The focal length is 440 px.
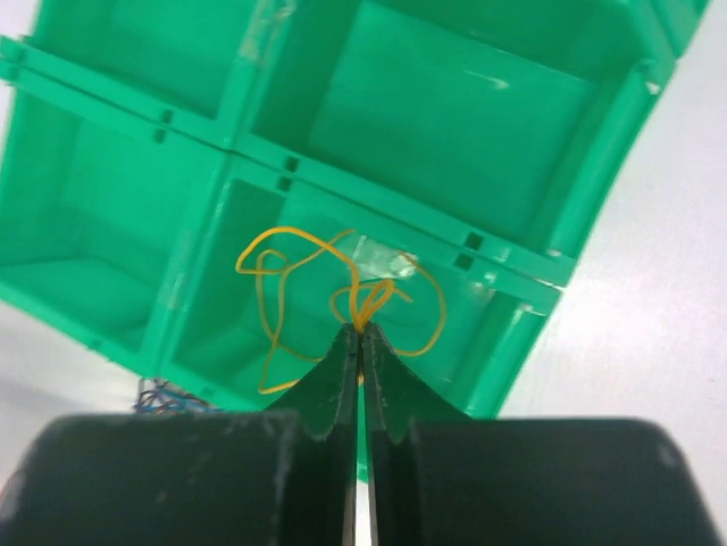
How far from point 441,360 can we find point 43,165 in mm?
287

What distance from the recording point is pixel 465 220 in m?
0.261

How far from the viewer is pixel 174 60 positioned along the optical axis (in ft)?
0.930

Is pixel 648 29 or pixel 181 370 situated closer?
pixel 648 29

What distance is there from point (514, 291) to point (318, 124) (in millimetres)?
155

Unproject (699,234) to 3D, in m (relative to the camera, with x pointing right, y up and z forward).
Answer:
(0.186, 0.025, 0.244)

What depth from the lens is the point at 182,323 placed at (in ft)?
0.721

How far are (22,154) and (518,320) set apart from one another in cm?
31.3

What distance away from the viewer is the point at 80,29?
0.273m

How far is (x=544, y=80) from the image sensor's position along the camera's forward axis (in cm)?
24.6

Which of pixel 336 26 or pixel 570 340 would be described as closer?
pixel 336 26

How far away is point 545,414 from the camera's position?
26.9 centimetres

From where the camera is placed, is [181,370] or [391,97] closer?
[181,370]

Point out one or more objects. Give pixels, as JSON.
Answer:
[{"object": "yellow cable", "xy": [265, 313]}]

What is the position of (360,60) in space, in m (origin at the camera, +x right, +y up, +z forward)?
(-0.003, 0.130, 0.263)

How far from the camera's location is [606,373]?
0.260 m

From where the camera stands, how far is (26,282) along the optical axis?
0.243 metres

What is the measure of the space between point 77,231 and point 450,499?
0.353m
